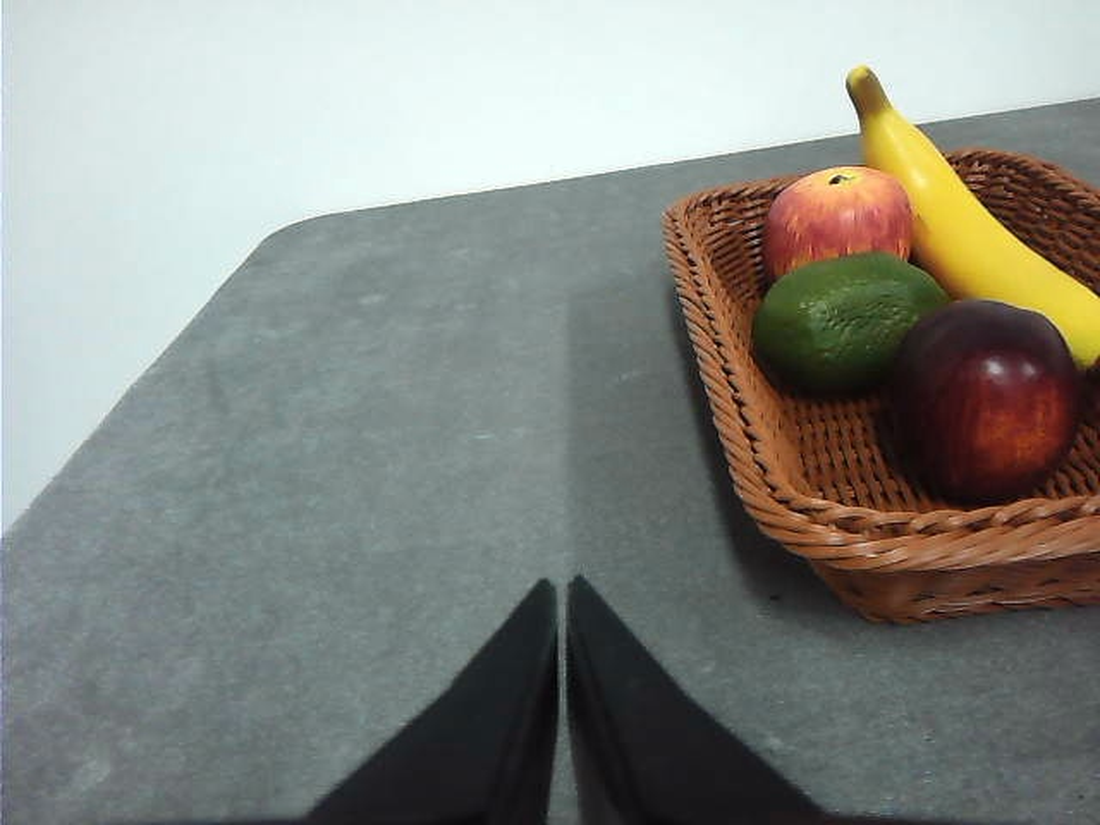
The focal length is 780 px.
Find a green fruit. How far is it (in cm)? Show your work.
Pixel: (831, 325)
Edge pixels: (784, 381), (893, 255)
Apparent size = sqrt((893 - 784)^2 + (381 - 255)^2) = 167 px
True size ≈ 7.0 cm
Distance from the camera = focal length * true size / apparent size = 780 * 7.0 / 167 = 32.7 cm
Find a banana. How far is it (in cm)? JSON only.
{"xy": [968, 250], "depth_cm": 35.0}
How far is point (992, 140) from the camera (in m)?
0.62
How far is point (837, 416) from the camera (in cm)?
32.7
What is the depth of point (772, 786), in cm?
7.0
